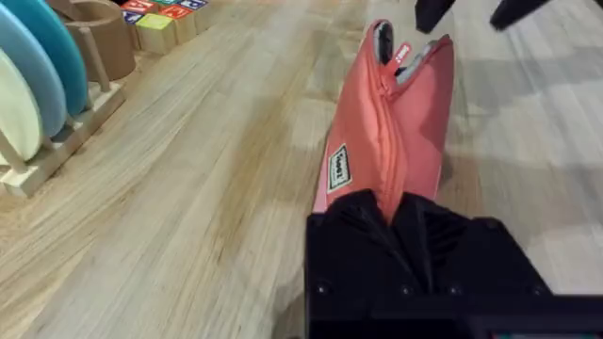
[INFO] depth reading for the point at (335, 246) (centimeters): 12.5
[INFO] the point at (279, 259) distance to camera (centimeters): 23.6
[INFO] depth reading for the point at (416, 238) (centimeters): 13.0
